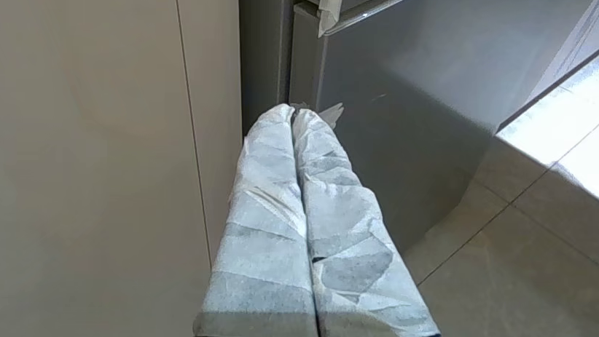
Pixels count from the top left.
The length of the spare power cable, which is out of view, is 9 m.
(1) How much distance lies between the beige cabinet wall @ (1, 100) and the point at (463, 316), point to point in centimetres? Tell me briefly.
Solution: approx 107.3 cm
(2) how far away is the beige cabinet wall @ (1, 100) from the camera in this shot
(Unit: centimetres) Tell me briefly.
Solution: About 33.7 cm from the camera.
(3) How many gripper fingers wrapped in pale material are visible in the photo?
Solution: There are two wrapped gripper fingers visible.
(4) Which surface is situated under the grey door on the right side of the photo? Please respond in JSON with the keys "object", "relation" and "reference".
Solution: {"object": "tiled floor", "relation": "under", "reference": "grey door"}
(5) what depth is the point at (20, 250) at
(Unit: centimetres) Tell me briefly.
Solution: Its depth is about 44.5 cm.
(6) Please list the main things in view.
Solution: Wrapped gripper fingers, beige panels, grey appliance-like door, tiled floor
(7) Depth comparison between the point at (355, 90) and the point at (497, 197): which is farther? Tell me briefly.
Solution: It would be the point at (497, 197).
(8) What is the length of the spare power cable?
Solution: 9 m
